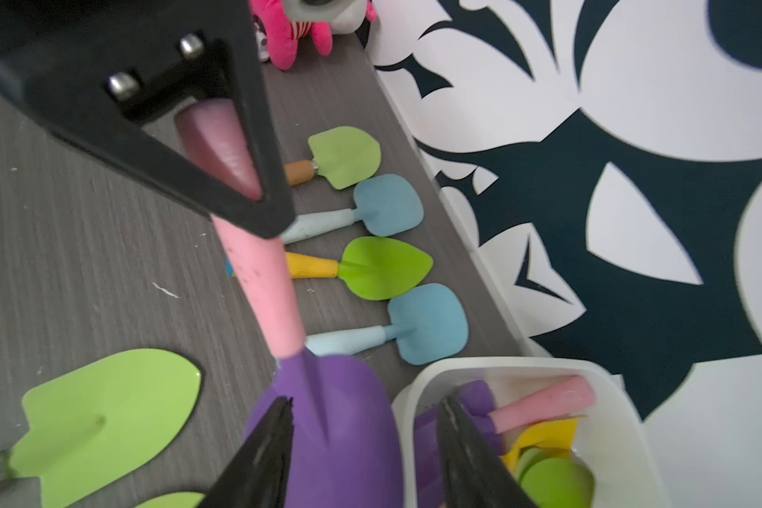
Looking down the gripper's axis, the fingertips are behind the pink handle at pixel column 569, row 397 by 5.2 in.
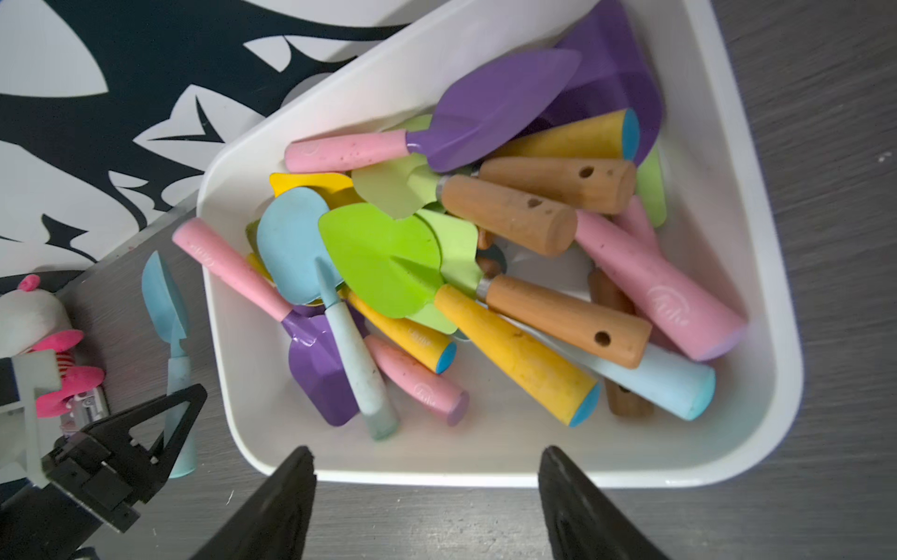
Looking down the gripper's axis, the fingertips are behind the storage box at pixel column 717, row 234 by 3.2 in.
